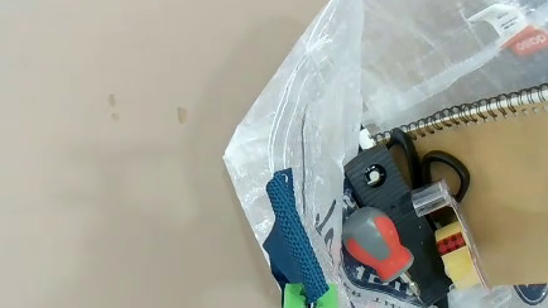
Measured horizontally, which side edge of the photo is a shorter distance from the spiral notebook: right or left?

Right.

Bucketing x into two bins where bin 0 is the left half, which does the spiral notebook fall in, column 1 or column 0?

Column 1.

